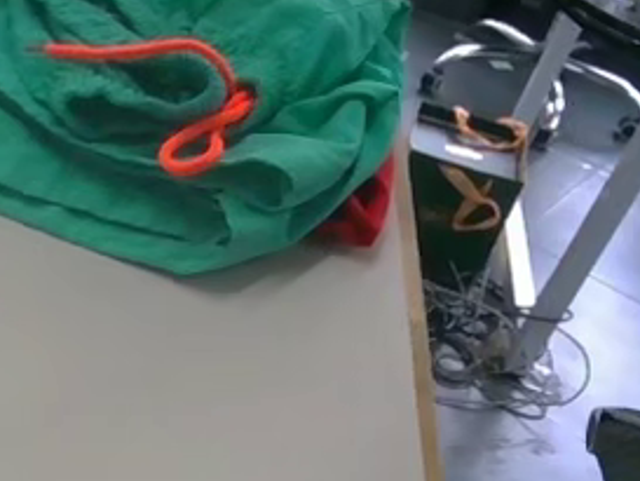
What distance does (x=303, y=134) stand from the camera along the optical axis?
0.400 m

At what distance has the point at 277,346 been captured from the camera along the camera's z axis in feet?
1.111

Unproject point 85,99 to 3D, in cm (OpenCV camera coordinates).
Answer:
(-9.9, -5.9, 38.9)

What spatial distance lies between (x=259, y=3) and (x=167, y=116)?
0.379ft

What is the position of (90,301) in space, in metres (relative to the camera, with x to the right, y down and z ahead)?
(-0.084, 0.022, 0.330)

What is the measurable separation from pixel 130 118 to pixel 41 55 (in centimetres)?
6.1

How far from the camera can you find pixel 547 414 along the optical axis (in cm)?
124.3

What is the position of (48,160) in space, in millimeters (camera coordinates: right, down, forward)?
(-114, -34, 383)

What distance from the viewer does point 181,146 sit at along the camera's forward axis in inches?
14.79

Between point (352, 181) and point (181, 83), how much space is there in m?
0.092

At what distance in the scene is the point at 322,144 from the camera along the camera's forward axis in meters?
0.377

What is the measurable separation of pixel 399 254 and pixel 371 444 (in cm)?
11.5

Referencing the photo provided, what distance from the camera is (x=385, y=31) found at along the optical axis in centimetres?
47.0

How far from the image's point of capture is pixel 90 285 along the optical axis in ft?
1.107

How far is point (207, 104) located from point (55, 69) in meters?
0.076

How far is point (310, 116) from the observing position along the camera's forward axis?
0.406 m

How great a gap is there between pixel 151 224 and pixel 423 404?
12.6 centimetres

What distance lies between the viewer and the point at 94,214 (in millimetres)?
364
